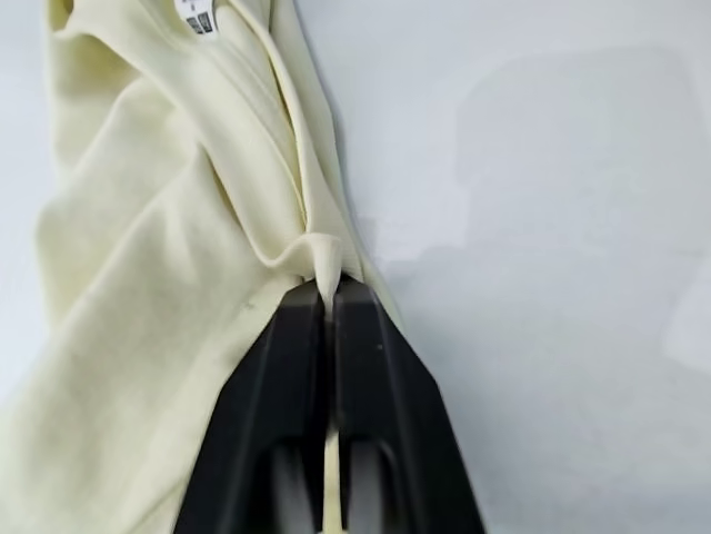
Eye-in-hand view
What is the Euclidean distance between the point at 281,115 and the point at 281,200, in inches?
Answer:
1.0 inches
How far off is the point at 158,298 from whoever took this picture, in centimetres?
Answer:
9.6 centimetres
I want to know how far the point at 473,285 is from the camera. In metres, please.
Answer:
0.089 metres
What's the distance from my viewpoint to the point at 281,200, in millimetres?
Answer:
97 millimetres
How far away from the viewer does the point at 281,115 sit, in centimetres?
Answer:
9.9 centimetres
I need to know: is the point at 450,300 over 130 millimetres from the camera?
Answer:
nope
